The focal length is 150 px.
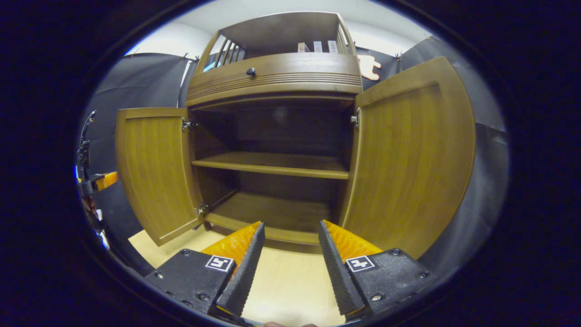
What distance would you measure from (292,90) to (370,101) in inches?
8.19

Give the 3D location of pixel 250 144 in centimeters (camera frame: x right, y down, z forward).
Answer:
(-22.2, -13.9, 76.9)

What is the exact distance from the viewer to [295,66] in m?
0.338

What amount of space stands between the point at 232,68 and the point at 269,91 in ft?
0.665

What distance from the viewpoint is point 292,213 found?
0.687m

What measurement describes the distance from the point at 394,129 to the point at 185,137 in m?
0.625

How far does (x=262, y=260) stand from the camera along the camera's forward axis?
1.639 feet

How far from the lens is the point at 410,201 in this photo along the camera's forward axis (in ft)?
0.478

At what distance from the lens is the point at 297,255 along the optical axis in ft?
1.764

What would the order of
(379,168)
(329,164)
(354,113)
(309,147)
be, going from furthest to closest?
(309,147) → (329,164) → (354,113) → (379,168)

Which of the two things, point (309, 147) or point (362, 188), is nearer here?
point (362, 188)

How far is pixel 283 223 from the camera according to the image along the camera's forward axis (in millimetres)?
609

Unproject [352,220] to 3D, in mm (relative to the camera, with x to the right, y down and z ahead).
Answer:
(174, 174, 363)

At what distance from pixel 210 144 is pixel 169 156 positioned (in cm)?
23.2

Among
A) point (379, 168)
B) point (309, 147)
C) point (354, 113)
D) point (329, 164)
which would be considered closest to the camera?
point (379, 168)

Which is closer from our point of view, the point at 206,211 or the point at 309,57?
the point at 309,57

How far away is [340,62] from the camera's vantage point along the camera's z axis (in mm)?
314

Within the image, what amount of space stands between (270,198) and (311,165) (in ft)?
1.487

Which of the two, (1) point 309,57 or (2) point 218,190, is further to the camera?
(2) point 218,190

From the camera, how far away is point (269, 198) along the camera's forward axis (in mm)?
842

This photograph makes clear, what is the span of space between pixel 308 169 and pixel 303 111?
383 mm

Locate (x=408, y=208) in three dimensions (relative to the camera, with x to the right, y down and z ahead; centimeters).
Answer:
(16.3, 6.6, 14.7)

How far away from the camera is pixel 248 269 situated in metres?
0.074
